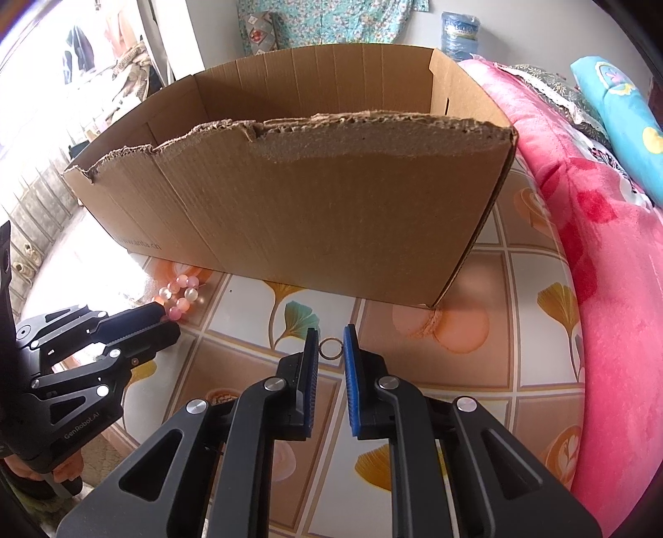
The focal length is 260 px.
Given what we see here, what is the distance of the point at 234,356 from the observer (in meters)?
0.143

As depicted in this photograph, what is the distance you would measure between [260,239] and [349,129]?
7.7 cm

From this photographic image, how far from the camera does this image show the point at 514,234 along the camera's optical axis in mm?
156

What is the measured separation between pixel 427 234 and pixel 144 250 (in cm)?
21.8

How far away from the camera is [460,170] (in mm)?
66

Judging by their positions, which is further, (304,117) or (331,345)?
(304,117)

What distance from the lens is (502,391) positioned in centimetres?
10.7

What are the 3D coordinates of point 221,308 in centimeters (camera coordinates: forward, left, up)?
(16.2, 7.2, -2.3)

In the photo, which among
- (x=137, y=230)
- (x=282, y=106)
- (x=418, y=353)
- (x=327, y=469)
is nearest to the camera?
(x=327, y=469)

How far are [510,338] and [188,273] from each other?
230 mm

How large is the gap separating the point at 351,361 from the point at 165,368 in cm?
13.3

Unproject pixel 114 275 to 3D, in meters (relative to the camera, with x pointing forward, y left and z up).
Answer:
(0.192, 0.217, -0.001)

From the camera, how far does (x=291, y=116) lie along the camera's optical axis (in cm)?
27.1

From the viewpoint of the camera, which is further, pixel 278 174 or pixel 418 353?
pixel 418 353

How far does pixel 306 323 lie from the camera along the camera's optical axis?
15.1cm

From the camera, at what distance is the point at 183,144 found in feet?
0.258

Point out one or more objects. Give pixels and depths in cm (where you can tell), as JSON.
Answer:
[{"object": "small gold ring", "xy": [330, 349]}, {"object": "tall open box", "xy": [332, 199], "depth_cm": 9.2}, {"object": "pink blanket", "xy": [601, 269]}]

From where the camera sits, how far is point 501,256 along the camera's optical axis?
0.150 metres
